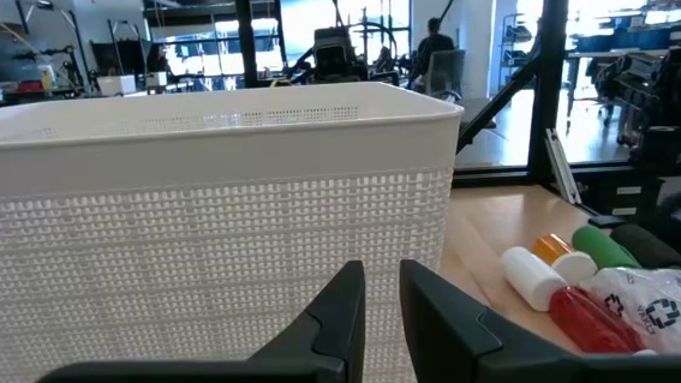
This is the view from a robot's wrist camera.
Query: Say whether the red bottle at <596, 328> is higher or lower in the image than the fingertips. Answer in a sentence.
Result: In the image, the red bottle at <596, 328> appears lower than the fingertips.
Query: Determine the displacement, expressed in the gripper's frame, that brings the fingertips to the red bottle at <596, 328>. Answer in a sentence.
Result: Measured from the fingertips in the gripper frame, the red bottle at <596, 328> lies 0.199 metres to the right, 0.149 metres down and 0.168 metres forward.
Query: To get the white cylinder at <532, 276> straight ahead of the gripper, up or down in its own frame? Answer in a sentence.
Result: For pointing at the white cylinder at <532, 276>, the required vertical shift in the gripper frame is down.
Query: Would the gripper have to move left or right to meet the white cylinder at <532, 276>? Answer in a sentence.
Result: In this image, the white cylinder at <532, 276> sits on the gripper's right.
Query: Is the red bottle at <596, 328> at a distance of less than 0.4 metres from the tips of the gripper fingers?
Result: Yes
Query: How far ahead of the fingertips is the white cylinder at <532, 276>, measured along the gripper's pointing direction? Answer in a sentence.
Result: The remaining forward travel before the fingers are even with the white cylinder at <532, 276> is 0.238 metres.
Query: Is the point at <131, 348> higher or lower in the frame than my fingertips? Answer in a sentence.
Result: The point at <131, 348> is lower in the frame.
